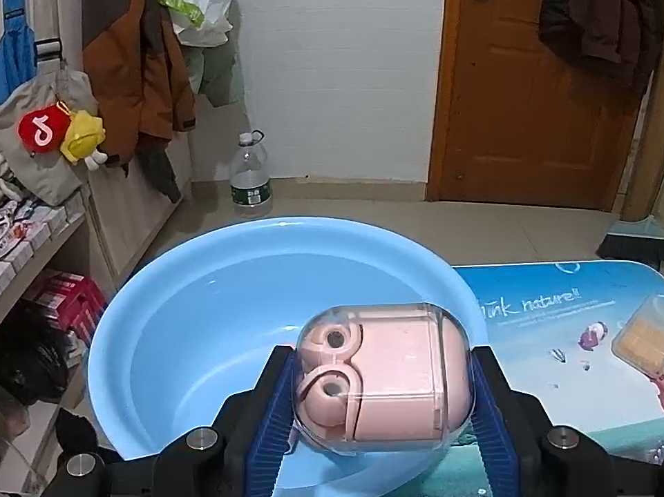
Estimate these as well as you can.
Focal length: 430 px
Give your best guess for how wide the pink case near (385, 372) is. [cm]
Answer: 4.2
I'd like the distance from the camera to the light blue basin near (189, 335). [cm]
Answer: 31.3
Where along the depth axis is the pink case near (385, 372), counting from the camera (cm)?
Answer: 10.0
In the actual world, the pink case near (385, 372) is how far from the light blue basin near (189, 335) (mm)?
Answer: 267
